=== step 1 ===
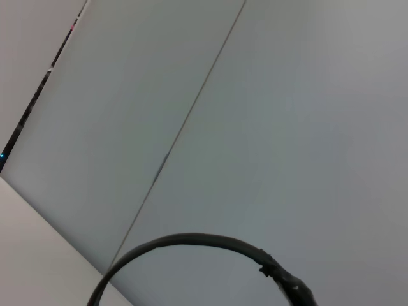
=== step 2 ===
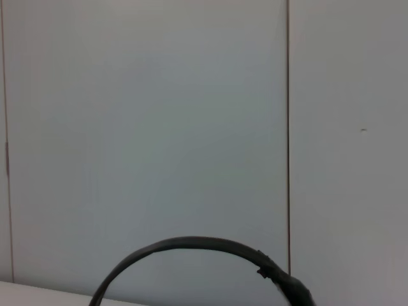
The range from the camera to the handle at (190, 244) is 473 mm.
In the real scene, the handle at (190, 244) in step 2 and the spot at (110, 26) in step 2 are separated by 287 mm, point to point.
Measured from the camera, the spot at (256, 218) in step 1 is 474 mm away.
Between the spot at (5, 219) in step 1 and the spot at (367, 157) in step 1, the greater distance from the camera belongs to the spot at (5, 219) in step 1.
